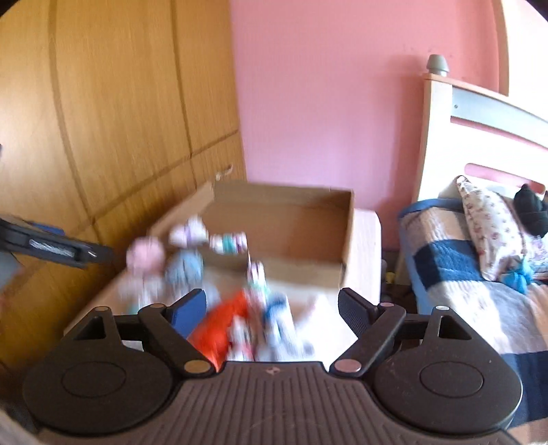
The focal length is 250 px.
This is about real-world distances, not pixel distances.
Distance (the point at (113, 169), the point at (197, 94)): 0.33 m.
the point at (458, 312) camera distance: 0.40 m.
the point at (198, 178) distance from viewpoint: 0.68 m.
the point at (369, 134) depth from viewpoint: 0.76 m.
